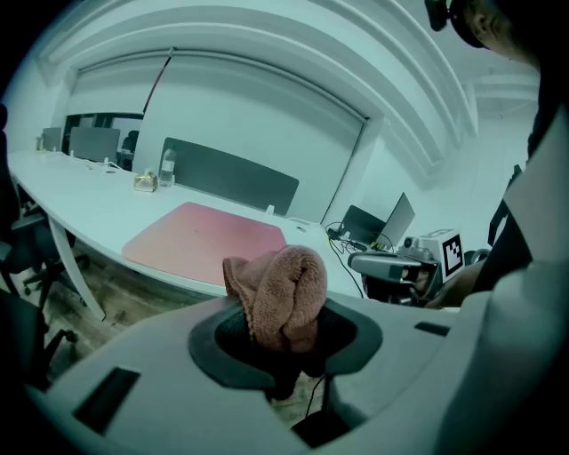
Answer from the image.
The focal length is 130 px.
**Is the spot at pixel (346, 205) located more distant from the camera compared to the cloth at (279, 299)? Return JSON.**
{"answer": true}

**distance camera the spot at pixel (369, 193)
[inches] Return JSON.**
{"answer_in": 37}

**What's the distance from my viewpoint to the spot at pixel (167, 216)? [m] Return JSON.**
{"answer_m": 0.35}

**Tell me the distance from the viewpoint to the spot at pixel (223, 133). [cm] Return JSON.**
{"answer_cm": 76}

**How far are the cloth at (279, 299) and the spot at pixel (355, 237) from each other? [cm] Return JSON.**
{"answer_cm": 112}

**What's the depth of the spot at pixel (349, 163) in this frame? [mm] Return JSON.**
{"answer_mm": 1024}

